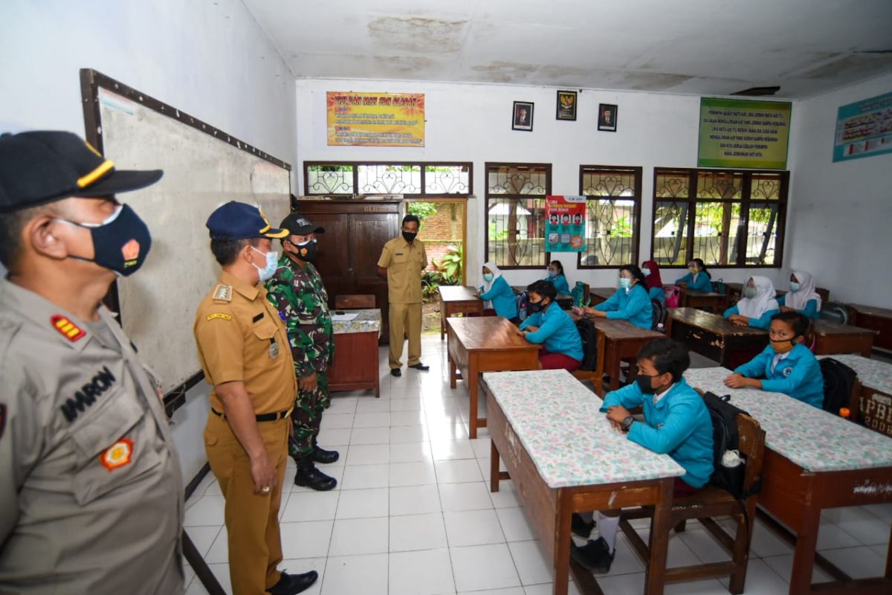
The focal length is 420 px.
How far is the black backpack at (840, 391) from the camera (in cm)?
242.0
